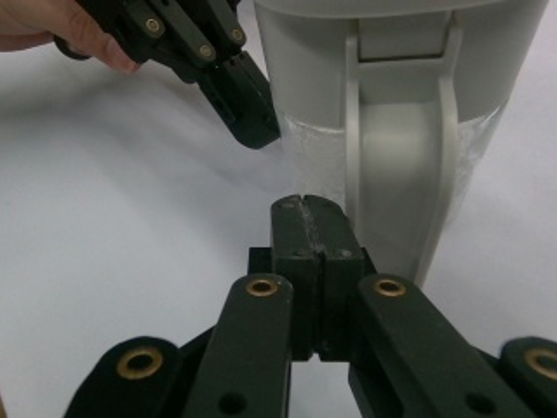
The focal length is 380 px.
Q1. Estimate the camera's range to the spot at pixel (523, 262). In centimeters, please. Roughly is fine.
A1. About 15 cm

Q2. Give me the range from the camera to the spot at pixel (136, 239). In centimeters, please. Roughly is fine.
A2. About 18 cm

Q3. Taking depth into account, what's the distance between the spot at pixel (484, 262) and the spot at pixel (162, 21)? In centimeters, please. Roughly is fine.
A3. About 16 cm

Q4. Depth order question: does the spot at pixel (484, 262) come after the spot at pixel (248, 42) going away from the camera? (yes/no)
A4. No

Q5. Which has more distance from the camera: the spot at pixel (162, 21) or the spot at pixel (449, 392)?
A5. The spot at pixel (162, 21)

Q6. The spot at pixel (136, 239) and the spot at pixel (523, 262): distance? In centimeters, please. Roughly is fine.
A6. About 17 cm

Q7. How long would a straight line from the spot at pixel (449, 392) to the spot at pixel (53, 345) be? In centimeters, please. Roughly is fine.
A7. About 17 cm

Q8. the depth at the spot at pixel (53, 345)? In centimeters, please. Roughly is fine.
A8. About 16 cm

